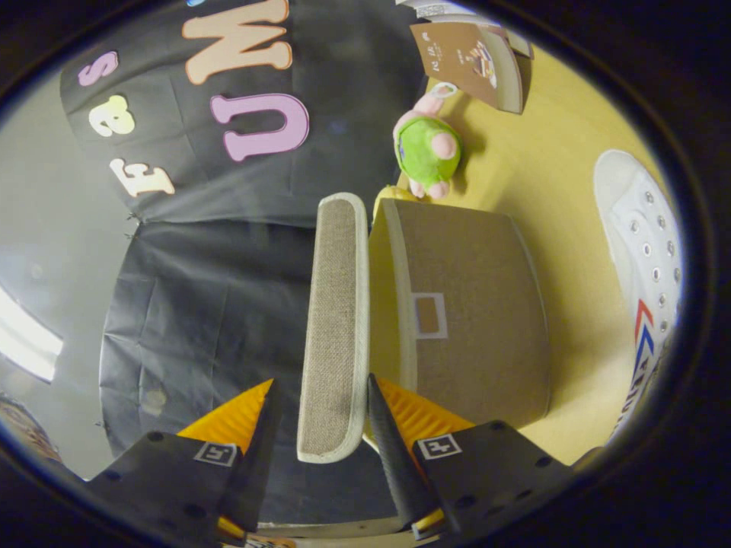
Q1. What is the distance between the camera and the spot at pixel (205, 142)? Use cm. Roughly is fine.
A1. About 65cm.

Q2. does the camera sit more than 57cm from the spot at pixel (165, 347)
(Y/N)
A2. Y.

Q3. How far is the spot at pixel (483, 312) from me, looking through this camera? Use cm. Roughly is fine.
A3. About 19cm.

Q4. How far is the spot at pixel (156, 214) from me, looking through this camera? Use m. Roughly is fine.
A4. About 0.97m.

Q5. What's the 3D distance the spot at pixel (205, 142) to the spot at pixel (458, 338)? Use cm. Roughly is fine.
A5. About 100cm.

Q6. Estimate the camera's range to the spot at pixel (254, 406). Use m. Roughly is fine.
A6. About 0.09m.

